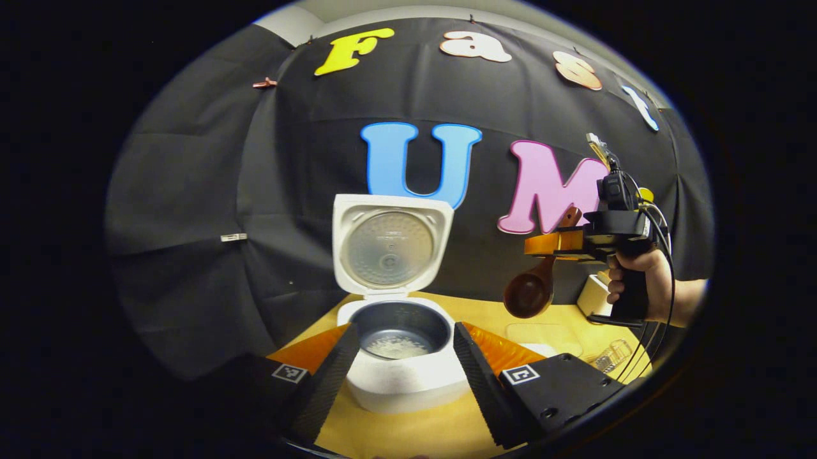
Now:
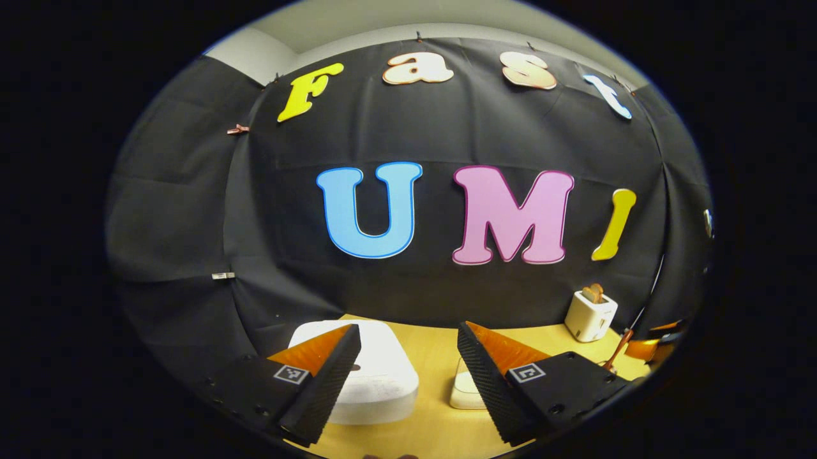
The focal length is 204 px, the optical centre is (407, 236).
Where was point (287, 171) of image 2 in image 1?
[324, 122]
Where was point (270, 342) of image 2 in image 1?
[281, 313]
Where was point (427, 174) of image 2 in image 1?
[485, 141]
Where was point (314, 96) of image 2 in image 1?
[361, 54]
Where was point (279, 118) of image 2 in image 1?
[317, 72]
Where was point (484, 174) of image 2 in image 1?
[538, 150]
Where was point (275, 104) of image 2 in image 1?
[311, 60]
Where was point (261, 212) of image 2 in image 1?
[284, 167]
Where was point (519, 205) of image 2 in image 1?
[564, 183]
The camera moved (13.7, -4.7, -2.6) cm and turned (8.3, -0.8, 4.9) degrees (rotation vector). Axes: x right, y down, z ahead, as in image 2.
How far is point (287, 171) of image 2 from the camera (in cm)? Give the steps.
Match in image 1: (324, 122)
Lens distortion: too large to triangulate
Depth ~ 60.6 cm
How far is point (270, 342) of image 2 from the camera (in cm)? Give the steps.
Match in image 1: (281, 313)
Lens distortion: too large to triangulate
Depth ~ 64.1 cm
